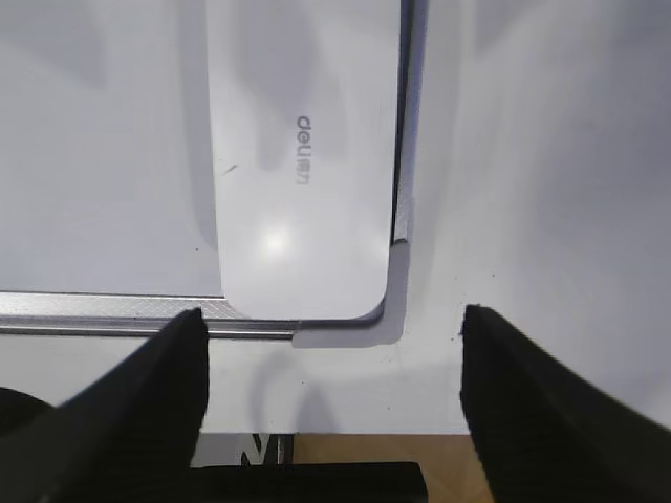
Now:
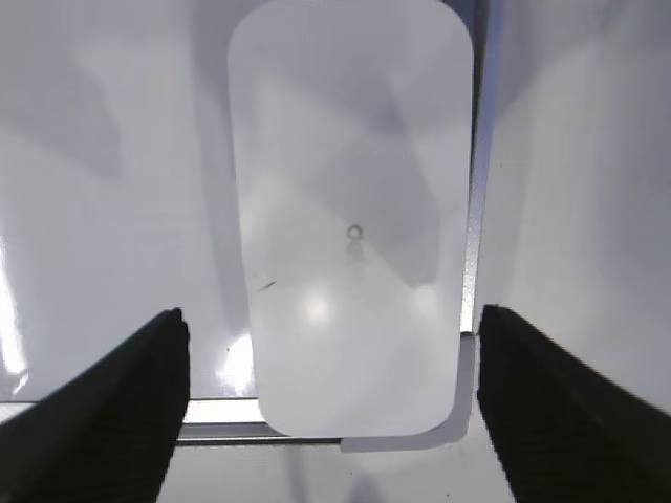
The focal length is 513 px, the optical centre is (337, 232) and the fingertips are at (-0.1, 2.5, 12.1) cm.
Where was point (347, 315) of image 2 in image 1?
[297, 199]
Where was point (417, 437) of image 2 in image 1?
[359, 331]
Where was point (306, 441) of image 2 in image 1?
[262, 336]
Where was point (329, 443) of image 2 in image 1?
[282, 340]
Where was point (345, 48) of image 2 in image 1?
out of view
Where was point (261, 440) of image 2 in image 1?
[223, 334]
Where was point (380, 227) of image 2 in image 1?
[325, 120]
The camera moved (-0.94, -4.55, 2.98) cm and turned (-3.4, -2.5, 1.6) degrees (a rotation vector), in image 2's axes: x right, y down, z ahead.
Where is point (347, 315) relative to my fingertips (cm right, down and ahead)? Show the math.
Match in image 1: (297, 199)
Lens distortion: small
With the camera's turn undone = (297, 199) rotated by (3.4, 2.5, -1.6) degrees = (318, 169)
Shift in y = 169 - 315 = -146 px
Pixels from centre = 169 - 232 = -63 px
Depth = (focal length * move down - pixels from centre * move ahead) / shift = (513 * (-4.55) - (-63) * 2.98) / (-146) = (-2334.15 - (-187.74)) / (-146) = -2146.41 / (-146) = 14.7 cm
Right of the camera = (x - centre x) * depth / focal length = (347 - 337) * 14.7 / 513 = 0.3 cm
Down from the camera = (y - centre y) * depth / focal length = (315 - 232) * 14.7 / 513 = 2.4 cm
Offset = (right, down, depth) - fingertips = (0.3, 2.4, 14.7) - (-0.1, 2.5, 12.1) = (0.4, -0.1, 2.6) cm
Between the fingers? no
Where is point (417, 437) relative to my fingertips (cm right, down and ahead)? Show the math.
Match in image 1: (359, 331)
Lens distortion: small
With the camera's turn undone = (359, 331) rotated by (3.4, 2.5, -1.6) degrees = (383, 299)
Shift in y = 299 - 437 = -138 px
Pixels from centre = 299 - 232 = 67 px
Depth = (focal length * move down - pixels from centre * move ahead) / shift = (513 * (-4.55) - 67 * 2.98) / (-138) = (-2334.15 - 199.66) / (-138) = -2533.81 / (-138) = 18.4 cm
Right of the camera = (x - centre x) * depth / focal length = (417 - 337) * 18.4 / 513 = 2.9 cm
Down from the camera = (y - centre y) * depth / focal length = (437 - 232) * 18.4 / 513 = 7.4 cm
Offset = (right, down, depth) - fingertips = (2.9, 7.4, 18.4) - (-0.1, 2.5, 12.1) = (3.0, 4.9, 6.3) cm
Between the fingers? no
